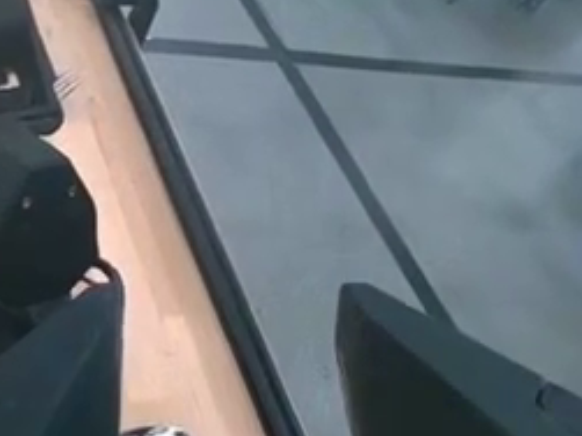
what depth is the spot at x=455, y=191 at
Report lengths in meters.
2.64 m
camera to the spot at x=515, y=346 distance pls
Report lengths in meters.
2.27 m
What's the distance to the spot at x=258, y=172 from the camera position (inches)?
87 in
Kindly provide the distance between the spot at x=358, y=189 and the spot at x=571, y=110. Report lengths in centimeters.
151 cm
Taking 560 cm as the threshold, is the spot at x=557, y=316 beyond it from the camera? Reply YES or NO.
NO
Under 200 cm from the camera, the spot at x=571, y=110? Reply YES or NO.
NO
